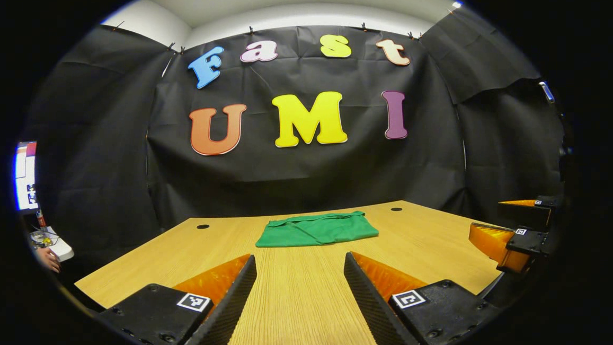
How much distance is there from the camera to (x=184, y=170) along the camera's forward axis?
2.140 feet

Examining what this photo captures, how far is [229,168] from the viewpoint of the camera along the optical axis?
668 mm

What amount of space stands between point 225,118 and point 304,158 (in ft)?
1.302

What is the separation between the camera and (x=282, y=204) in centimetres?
69.8

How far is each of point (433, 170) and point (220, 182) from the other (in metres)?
1.061

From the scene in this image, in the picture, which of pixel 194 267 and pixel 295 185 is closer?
pixel 194 267

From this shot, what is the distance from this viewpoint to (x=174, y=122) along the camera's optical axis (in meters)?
0.619

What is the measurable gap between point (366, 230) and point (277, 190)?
0.406 meters

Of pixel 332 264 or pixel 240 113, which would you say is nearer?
pixel 332 264

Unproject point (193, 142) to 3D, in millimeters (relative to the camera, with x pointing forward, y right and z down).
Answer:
(642, -512, -159)

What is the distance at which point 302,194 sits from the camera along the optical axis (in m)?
0.697

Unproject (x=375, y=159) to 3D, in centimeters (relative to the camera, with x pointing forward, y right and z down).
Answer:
(71.4, 30.8, -6.6)

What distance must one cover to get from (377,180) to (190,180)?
0.868 metres

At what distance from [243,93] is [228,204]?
1.861 feet

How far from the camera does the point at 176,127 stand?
62.4cm

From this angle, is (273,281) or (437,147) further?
(437,147)

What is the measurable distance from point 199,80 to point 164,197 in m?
0.699

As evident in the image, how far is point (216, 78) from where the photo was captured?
61.0 cm

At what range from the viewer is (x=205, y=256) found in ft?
0.995

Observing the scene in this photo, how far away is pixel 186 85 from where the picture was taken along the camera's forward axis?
60.0 centimetres

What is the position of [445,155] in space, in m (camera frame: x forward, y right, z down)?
(0.691, 0.754, -0.116)
